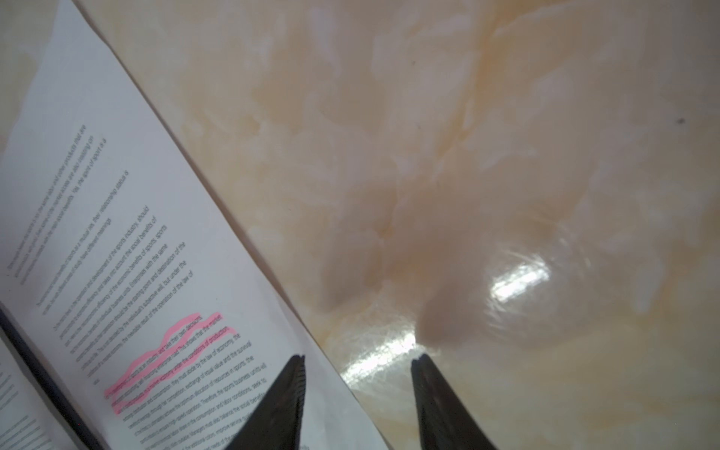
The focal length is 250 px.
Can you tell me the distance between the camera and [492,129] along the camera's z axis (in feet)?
0.269

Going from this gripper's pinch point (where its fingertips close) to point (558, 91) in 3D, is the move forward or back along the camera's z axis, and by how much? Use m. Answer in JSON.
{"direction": "back", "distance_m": 0.019}

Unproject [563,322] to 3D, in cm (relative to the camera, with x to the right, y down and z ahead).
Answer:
(7.3, 3.2, 8.9)

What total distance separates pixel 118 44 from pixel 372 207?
0.436 feet

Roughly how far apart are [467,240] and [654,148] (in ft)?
0.183

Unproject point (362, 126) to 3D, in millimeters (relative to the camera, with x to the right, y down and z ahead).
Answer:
(2, -34, 92)

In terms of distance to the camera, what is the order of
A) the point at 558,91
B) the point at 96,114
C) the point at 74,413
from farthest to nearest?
the point at 74,413 > the point at 96,114 > the point at 558,91

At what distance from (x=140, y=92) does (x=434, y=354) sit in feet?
0.554

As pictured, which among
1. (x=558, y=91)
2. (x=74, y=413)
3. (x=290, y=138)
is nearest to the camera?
(x=558, y=91)

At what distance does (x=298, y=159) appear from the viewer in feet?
0.332

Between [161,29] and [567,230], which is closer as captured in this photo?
[567,230]

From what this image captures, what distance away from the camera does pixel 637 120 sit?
0.237 ft

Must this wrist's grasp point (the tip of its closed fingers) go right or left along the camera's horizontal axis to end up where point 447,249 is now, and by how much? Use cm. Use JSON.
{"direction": "right", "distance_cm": 3.5}

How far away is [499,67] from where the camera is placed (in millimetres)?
78

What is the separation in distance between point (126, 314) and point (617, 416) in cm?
24.1

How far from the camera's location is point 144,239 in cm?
13.4

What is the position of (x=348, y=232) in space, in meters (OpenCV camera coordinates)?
(-0.003, 0.003, 0.102)

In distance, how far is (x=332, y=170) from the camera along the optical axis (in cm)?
9.9

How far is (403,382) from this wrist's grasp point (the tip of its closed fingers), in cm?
3.1

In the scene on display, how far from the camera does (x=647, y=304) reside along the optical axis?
0.081 meters

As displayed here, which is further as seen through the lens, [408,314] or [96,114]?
[96,114]

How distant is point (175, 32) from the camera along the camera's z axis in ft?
0.340

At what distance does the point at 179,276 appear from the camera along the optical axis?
0.436 ft

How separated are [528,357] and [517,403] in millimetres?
20

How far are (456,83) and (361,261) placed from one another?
0.068m

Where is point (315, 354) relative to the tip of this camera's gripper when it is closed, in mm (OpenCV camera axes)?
(-19, 7, 26)
